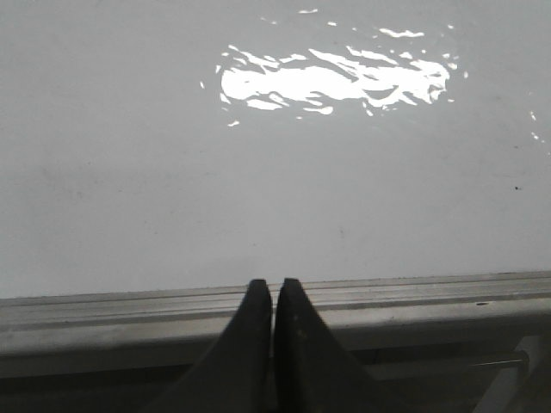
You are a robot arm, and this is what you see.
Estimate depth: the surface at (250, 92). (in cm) About 17.9 centimeters.
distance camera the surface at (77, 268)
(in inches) Approximately 6.1 inches.
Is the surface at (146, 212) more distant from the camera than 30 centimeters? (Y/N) N
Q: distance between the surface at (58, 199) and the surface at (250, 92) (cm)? That's roughly 8.5 centimeters.
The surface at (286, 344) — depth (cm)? The depth is 8.6 centimeters.
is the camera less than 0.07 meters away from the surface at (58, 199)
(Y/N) N
